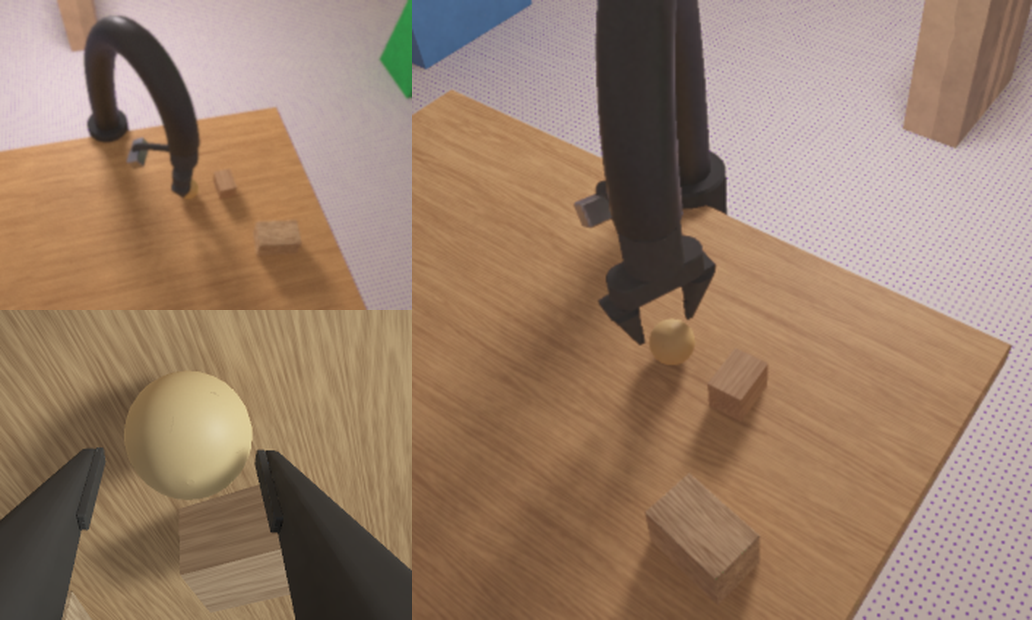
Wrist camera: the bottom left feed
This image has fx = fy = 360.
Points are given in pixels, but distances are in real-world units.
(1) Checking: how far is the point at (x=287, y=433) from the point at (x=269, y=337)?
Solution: 0.046 m
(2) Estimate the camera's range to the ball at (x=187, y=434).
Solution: 0.103 m
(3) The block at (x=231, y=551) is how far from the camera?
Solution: 0.160 m
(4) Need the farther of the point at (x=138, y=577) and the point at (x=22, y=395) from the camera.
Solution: the point at (x=138, y=577)
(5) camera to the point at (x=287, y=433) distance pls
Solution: 0.156 m
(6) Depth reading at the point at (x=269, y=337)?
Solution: 0.123 m
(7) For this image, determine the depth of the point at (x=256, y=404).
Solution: 0.144 m
